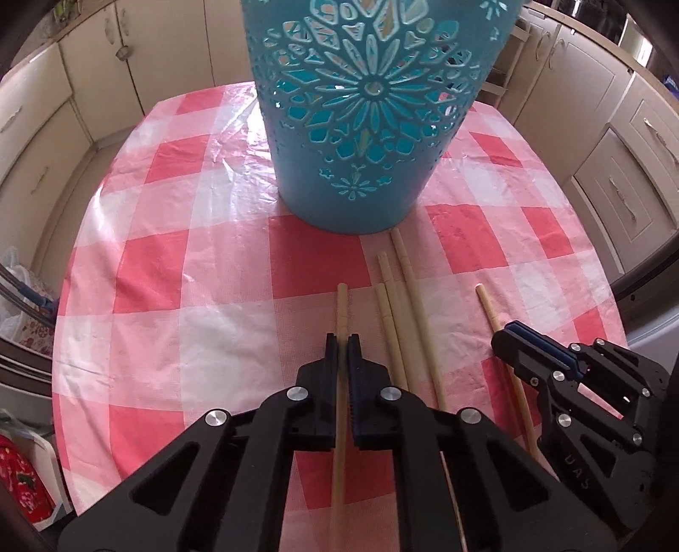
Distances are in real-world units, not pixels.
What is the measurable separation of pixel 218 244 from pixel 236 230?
15 mm

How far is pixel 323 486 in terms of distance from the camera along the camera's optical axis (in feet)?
0.310

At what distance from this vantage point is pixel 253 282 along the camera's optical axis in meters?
0.140

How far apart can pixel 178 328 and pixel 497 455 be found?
0.152 meters

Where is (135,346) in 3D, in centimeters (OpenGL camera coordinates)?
(-11.5, -4.0, -11.2)

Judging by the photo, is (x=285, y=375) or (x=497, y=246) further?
(x=497, y=246)

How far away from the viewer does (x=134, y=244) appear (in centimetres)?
14.0

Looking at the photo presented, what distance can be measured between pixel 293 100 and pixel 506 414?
0.192m

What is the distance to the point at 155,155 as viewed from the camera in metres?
0.179

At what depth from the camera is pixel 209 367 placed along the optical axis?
11.5cm

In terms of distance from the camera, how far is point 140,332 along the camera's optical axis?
11.6cm

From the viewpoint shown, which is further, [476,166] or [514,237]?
[476,166]

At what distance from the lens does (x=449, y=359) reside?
0.130 meters

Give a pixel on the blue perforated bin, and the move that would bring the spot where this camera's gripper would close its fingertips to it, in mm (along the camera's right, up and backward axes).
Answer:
(361,128), offset (9, 90, 45)

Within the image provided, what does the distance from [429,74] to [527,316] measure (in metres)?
0.161

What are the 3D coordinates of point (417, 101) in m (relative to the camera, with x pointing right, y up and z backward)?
(0.028, 0.061, -0.074)

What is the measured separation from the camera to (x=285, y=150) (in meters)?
0.113

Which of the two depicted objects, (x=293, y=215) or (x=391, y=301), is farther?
(x=293, y=215)
